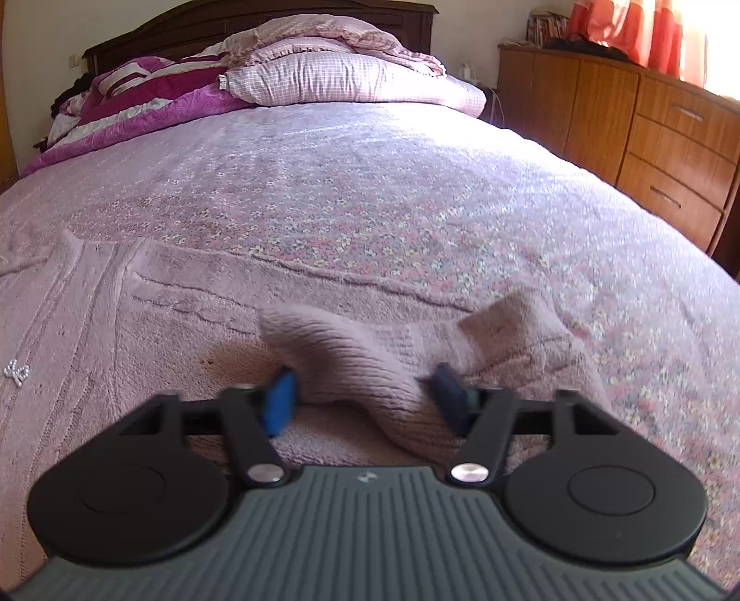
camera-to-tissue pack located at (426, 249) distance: Not in this picture.
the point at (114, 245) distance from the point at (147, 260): 5.9cm.
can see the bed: Yes.
